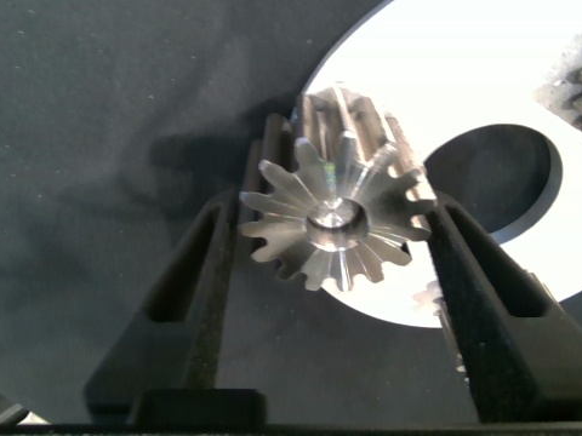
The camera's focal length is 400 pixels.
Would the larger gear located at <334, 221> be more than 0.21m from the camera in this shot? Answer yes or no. No.
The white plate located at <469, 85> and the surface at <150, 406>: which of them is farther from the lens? The white plate located at <469, 85>.
